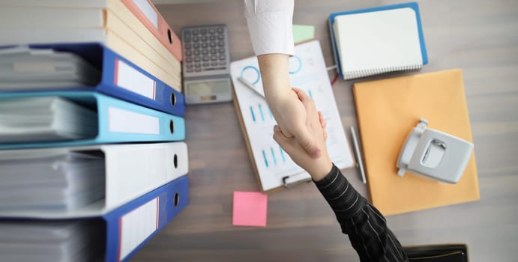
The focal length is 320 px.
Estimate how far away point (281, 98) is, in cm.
54.5
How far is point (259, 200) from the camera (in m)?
0.748
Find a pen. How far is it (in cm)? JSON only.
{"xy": [357, 154], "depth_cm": 74.7}
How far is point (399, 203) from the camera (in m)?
0.746
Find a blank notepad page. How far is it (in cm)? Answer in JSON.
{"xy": [378, 42], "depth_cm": 72.9}
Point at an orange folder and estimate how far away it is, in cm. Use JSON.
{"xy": [392, 132], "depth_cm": 74.9}
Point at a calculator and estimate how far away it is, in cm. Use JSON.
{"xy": [206, 64], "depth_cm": 73.6}
